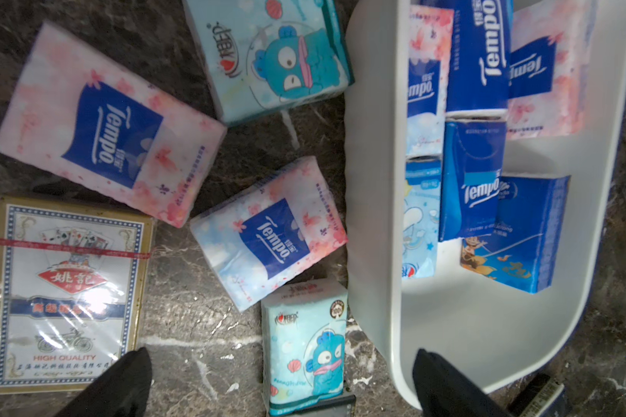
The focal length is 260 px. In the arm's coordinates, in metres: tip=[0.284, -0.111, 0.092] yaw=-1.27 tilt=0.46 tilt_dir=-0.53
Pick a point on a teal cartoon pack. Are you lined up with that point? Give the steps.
Teal cartoon pack: pixel (270, 40)
Going straight down, the gripper lands at: (256, 302)
Offset right in the picture ≈ 0.009 m
Offset up in the picture ≈ 0.122 m
Picture right, in the arm's axes = (cos(yaw), sin(yaw)) = (cos(-1.27), sin(-1.27)) = (0.296, -0.955)
Picture up, in the arm's axes = (-sin(yaw), cos(yaw)) = (0.955, 0.296)
Move = offset right × picture right + offset up × picture up = 0.009 × (0.296, -0.955) + 0.122 × (0.955, 0.296) = (0.119, 0.028) m
Target = tip + move = (0.284, -0.111) + (0.119, 0.028) = (0.403, -0.083) m
Length of the move = √(0.119² + 0.028²) = 0.122 m
Lined up (within 0.02 m)? 0.122 ≥ 0.02, so no
